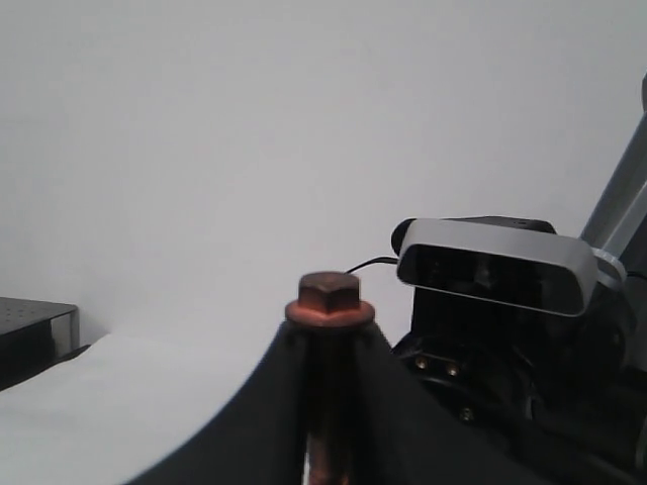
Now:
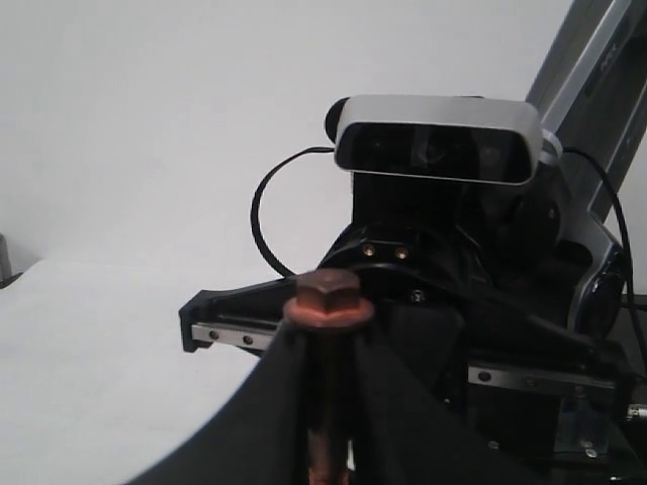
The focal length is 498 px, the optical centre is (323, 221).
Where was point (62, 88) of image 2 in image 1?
[151, 178]
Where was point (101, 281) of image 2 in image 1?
[161, 359]
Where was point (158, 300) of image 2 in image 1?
[212, 384]
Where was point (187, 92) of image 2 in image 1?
[261, 187]
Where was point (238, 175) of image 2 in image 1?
[299, 266]
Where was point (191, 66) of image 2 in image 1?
[267, 165]
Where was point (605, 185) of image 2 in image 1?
out of view
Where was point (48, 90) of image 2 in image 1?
[139, 179]
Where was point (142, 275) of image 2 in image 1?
[199, 357]
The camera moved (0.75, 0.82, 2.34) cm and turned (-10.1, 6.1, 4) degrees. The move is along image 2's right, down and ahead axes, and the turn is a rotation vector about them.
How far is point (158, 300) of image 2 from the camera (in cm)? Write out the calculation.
Match in image 1: (212, 384)
Lens distortion: small
Corrected for the turn = (212, 384) rotated by (10.1, -6.1, -4) degrees = (169, 303)
Parallax in x = 169 − 158 = 11 px
Pixels from centre = 169 − 323 = -154 px
Depth = (focal length × move right − pixels from centre × move ahead) / parallax = (498 × 0.75 − (-154) × 2.34) / 11 = (373.5 − (-360.36)) / 11 = 733.86 / 11 = 66.7 cm
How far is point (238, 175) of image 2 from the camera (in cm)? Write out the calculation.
Match in image 1: (299, 266)
Lens distortion: small
Corrected for the turn = (299, 266) rotated by (10.1, -6.1, -4) degrees = (245, 181)
Parallax in x = 245 − 238 = 7 px, too small to triangulate
Depth by eye ≈ 73.1 cm
